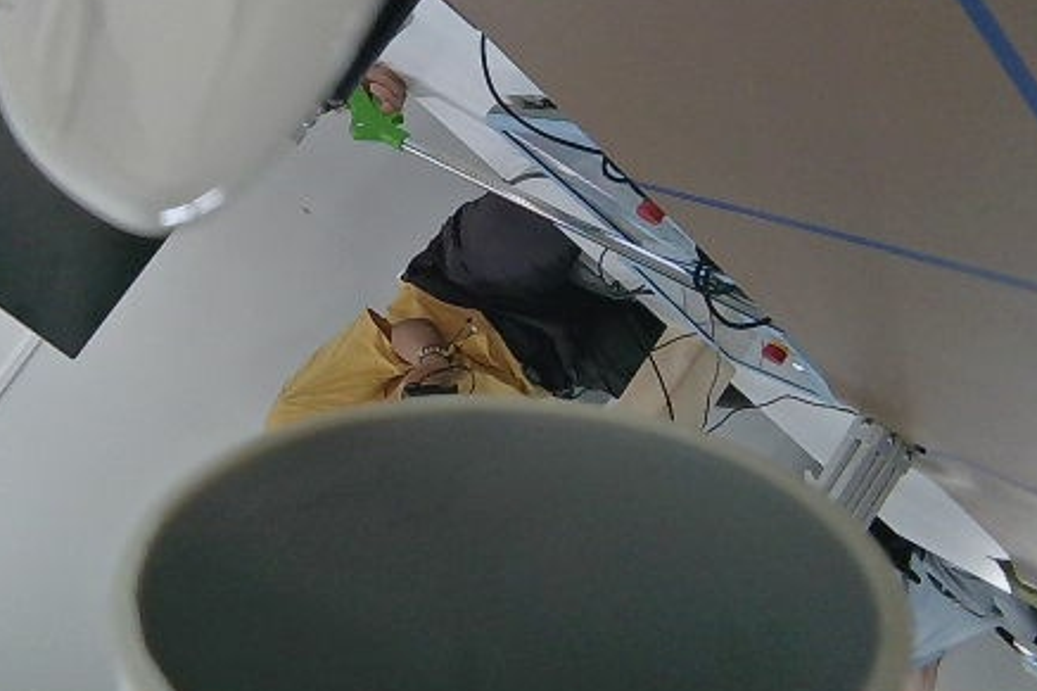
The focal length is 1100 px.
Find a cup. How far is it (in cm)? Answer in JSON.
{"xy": [435, 599], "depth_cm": 15.6}
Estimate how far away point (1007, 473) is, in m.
0.916
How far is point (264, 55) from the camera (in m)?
0.139
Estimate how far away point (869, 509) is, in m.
1.024
